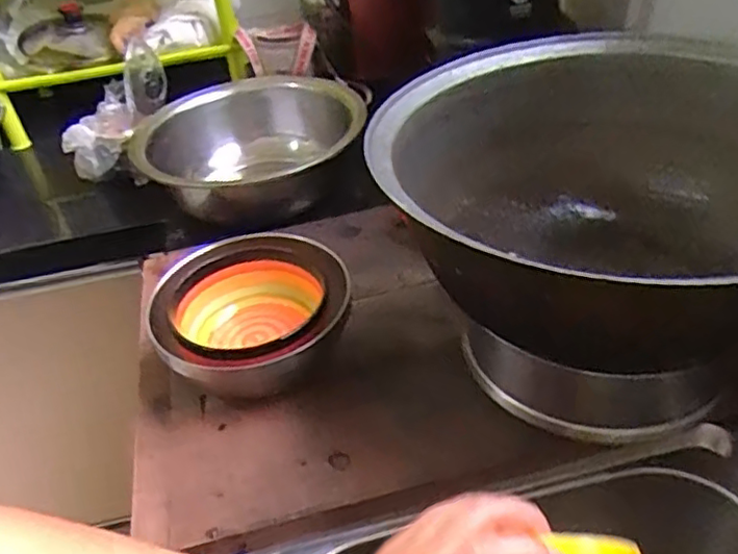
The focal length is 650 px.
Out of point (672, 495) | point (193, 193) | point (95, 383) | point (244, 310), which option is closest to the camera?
point (672, 495)

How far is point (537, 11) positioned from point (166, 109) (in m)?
0.522

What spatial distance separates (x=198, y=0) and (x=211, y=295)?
0.680 m

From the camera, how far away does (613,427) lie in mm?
491

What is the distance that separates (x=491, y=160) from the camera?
0.617 m

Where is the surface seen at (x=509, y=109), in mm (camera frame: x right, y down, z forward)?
(132, -157, 612)

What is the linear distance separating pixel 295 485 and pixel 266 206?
409 mm

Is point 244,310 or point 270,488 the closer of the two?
point 270,488

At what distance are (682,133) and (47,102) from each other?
1218mm

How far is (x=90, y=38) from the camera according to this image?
3.698 ft

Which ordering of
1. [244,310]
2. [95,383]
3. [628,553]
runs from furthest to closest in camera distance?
[95,383] > [244,310] > [628,553]

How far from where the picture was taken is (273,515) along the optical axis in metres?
0.479

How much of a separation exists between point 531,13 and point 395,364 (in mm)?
445

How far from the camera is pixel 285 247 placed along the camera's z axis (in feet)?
2.071

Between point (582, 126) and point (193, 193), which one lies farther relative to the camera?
point (193, 193)

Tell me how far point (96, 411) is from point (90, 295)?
24.5 cm

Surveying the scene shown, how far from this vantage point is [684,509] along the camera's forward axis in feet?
1.813

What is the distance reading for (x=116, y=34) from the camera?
43.72 inches

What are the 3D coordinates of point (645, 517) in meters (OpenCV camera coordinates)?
(0.239, 0.207, 0.560)

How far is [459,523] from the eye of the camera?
31.6 centimetres

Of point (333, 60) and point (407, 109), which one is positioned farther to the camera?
point (333, 60)

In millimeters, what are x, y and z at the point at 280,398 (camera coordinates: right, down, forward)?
(-77, 105, 563)

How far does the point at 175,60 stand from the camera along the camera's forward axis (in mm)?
1087
